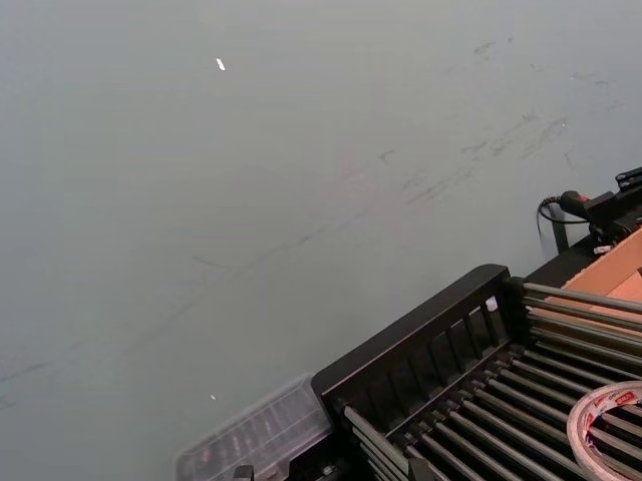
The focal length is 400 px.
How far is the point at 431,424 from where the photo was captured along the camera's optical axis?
1.304 ft

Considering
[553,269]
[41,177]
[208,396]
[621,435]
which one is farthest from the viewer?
[553,269]

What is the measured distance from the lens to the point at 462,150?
0.519 metres

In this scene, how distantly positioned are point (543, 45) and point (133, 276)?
1.932ft

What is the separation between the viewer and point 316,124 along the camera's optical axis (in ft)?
1.393

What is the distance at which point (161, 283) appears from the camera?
1.384 ft

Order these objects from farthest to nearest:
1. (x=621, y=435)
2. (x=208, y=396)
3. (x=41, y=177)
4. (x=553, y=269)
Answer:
(x=553, y=269)
(x=208, y=396)
(x=41, y=177)
(x=621, y=435)

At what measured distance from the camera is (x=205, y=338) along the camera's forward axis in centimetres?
45.4

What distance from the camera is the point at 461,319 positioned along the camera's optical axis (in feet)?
1.388

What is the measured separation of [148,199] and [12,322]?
0.183m

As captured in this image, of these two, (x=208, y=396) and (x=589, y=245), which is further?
(x=589, y=245)

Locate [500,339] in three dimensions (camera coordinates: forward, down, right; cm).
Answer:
(44.4, 11.1, 19.7)

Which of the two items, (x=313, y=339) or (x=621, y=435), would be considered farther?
(x=313, y=339)

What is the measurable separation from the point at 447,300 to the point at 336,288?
0.138 meters

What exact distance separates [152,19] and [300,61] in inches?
5.31

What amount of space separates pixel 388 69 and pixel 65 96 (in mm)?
317

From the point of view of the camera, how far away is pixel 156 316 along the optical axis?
1.412 feet

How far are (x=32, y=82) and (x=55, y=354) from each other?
26.6 cm

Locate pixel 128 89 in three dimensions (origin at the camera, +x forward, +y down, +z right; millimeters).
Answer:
(352, -135, -175)

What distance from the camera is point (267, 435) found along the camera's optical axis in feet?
1.443

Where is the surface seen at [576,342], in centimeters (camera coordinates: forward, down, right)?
(37.6, 9.7, 24.0)

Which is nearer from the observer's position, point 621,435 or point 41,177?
point 621,435

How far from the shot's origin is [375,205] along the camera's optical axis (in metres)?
0.486
